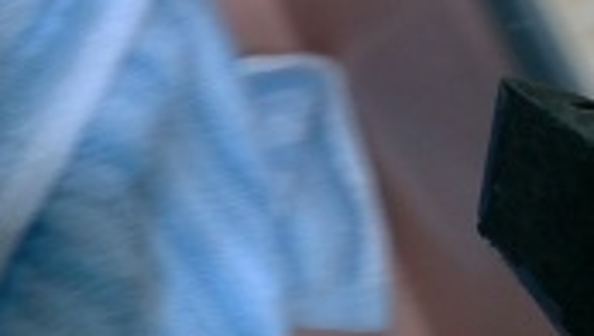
The spot at pixel column 386, row 108 to the spot at pixel column 571, row 25, how far?
(a) 5.2 centimeters
(b) 9.6 centimeters
Answer: b
The spot at pixel column 503, row 197 to the spot at pixel column 506, row 142, how far?
Answer: 0.7 centimeters
The spot at pixel column 224, row 12 to the spot at pixel column 29, row 5, how far?
(a) 8.5 centimeters
(b) 4.2 centimeters
Answer: a
How far into the scene is the spot at pixel column 224, row 12, counting from the camera?
(a) 21.8 centimeters
(b) 47.2 centimeters
(c) 102.1 centimeters
(d) 220.8 centimeters
Answer: a
Which is the far one, the spot at pixel column 386, row 108 or the spot at pixel column 571, row 25?
(a) the spot at pixel column 386, row 108
(b) the spot at pixel column 571, row 25
Answer: b
Say the depth of the spot at pixel column 506, row 142.
(a) 5.8 centimeters
(b) 16.7 centimeters
(c) 28.4 centimeters
(d) 9.9 centimeters
Answer: d
